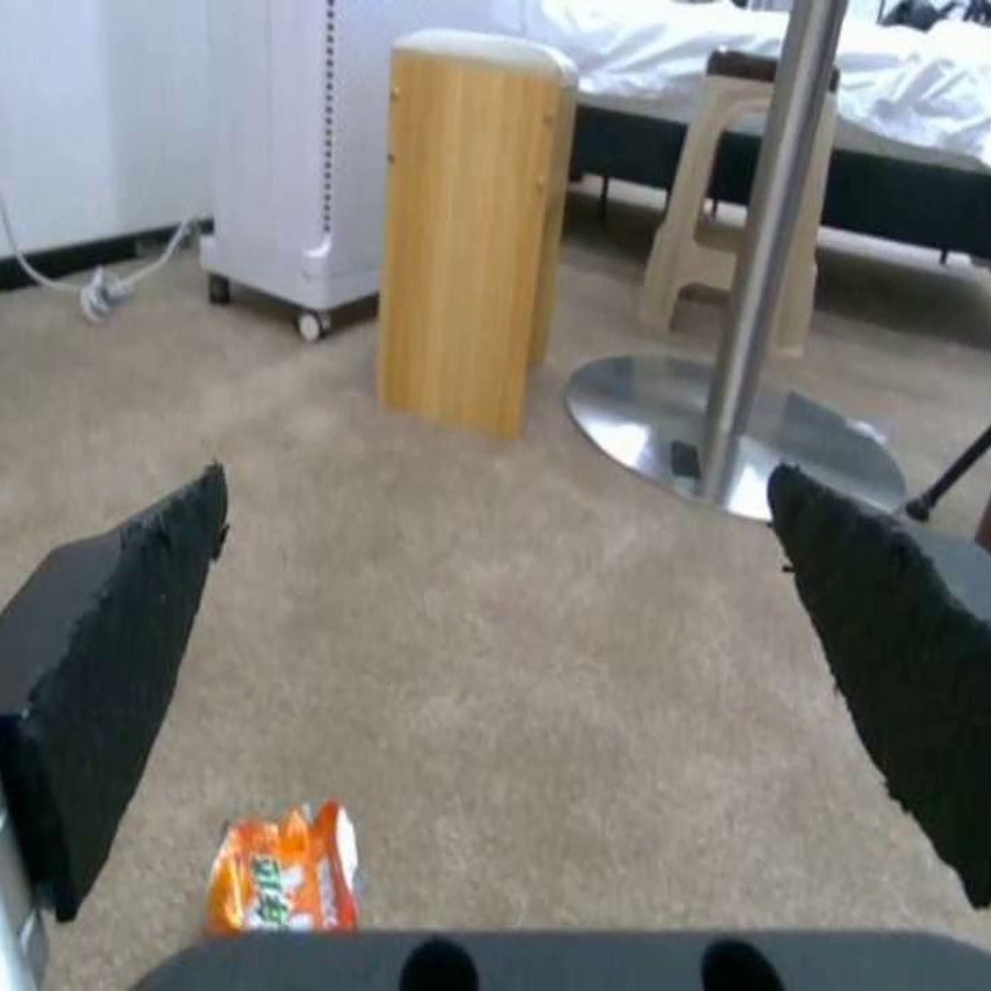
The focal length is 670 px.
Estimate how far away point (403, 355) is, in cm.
102.6
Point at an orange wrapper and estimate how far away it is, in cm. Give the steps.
Location: (284, 871)
Edges: (210, 870), (359, 865)
Apparent size = √((359 − 210)² + (870 − 865)²) = 149 px
Physical size ≈ 8.9 cm
Distance = focal length × physical size ÷ apparent size = 670 × 8.9 ÷ 149 = 40.0 cm
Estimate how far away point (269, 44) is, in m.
1.121
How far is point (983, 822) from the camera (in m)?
0.078
